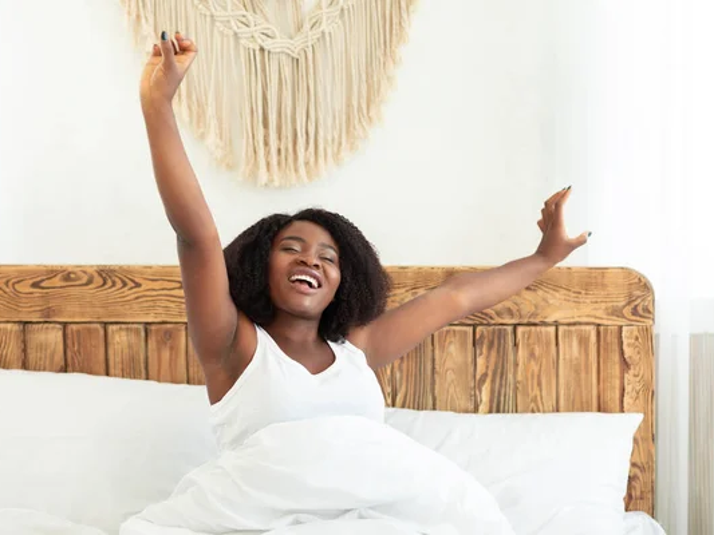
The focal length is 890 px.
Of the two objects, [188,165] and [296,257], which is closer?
[188,165]

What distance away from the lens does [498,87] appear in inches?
75.9

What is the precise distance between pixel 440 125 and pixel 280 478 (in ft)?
3.35

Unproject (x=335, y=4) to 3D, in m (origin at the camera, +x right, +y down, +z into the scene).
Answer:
(-0.05, -0.56, 1.90)

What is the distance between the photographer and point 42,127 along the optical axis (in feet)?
6.42

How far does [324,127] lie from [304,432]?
898mm

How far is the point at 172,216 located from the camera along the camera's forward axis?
45.2 inches

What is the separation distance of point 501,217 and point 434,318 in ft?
1.55

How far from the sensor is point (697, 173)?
1727 millimetres

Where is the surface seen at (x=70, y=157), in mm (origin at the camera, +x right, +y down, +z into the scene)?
(-631, -243, 1956)

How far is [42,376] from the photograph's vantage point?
1.72 m

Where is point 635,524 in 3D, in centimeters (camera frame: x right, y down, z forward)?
(51, 47, 162)

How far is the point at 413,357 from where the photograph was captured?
1.79 metres

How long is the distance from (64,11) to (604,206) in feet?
4.08

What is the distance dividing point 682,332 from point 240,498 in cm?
100

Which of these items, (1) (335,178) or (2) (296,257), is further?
(1) (335,178)

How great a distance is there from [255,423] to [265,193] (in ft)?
2.48

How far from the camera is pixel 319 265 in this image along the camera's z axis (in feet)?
4.50

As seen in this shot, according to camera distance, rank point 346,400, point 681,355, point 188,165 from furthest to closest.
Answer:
point 681,355 > point 346,400 > point 188,165

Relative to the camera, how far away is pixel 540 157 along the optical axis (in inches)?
75.6

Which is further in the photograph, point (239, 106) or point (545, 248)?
point (239, 106)

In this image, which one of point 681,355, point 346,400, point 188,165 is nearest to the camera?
point 188,165

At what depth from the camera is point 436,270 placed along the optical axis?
5.89 ft
